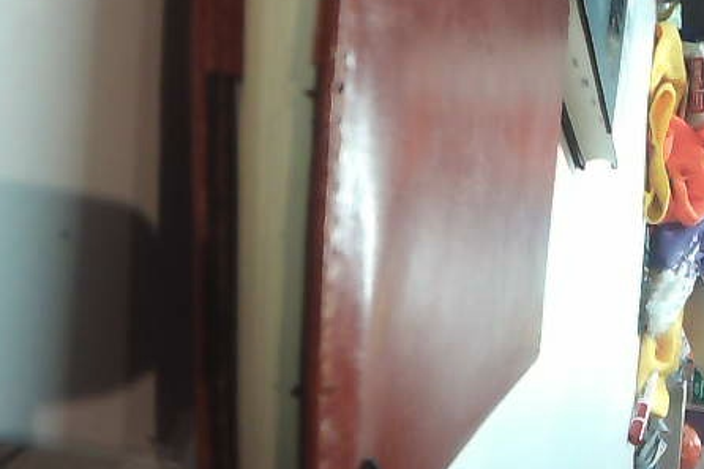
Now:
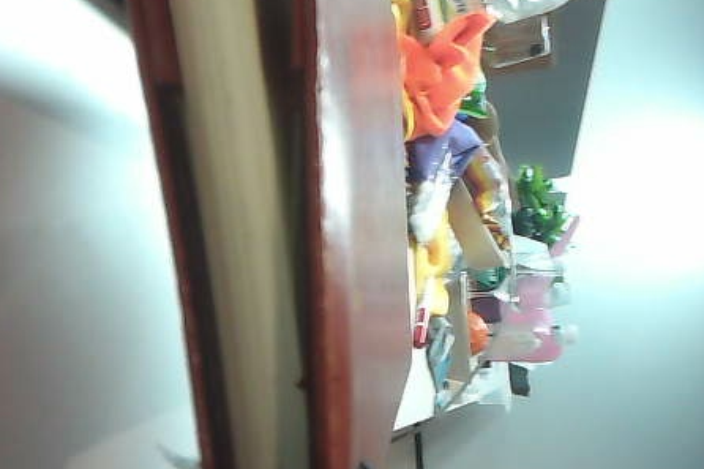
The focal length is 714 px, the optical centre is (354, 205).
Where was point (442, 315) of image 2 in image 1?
[662, 417]
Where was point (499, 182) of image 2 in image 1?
out of view
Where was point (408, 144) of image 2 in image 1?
[653, 227]
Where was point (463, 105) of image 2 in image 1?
out of view
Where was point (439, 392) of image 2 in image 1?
out of view
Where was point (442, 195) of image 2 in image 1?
[685, 288]
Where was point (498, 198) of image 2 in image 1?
out of view
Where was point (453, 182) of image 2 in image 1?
[696, 278]
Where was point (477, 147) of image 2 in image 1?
out of view
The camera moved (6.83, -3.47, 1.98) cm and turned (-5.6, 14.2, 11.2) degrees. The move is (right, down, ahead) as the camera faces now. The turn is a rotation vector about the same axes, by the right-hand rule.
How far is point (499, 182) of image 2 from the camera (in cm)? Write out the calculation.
Match in image 1: out of view, so can't triangulate
Depth by eye: about 108.1 cm
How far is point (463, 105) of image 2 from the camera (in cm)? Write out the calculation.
Match in image 1: out of view, so can't triangulate
Depth by eye: about 107.0 cm
